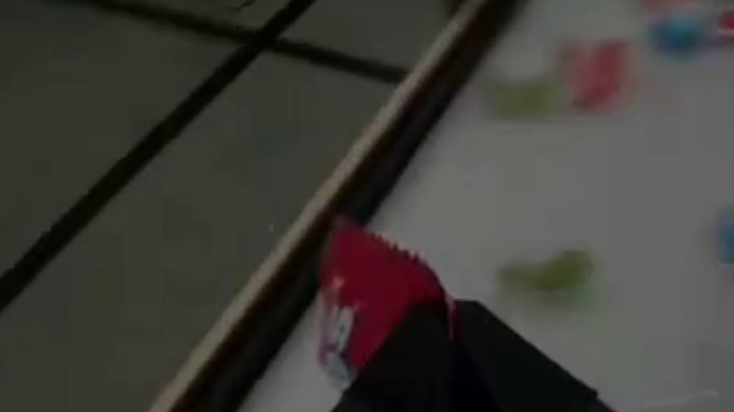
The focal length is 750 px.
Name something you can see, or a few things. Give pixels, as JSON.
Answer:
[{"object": "small red candy packet", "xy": [373, 288]}]

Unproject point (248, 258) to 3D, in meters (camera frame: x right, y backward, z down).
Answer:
(-0.236, -1.514, 0.105)

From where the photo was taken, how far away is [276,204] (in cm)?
160.4

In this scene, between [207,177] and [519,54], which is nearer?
[519,54]

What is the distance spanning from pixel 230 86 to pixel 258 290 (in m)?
1.58

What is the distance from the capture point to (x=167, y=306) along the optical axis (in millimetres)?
1459

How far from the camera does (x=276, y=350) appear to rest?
0.38 metres

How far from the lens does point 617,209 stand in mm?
418

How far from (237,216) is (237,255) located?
109mm

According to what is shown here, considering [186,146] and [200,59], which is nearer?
[186,146]

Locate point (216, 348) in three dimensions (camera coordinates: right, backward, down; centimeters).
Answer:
(-7.3, -36.8, 7.0)

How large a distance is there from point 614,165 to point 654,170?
22mm

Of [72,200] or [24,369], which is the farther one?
[72,200]

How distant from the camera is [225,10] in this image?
2142 millimetres

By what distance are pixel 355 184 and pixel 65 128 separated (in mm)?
1613

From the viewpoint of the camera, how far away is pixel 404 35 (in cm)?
195.7

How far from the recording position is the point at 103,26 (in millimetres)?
2159

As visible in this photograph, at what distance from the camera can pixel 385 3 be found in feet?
6.79
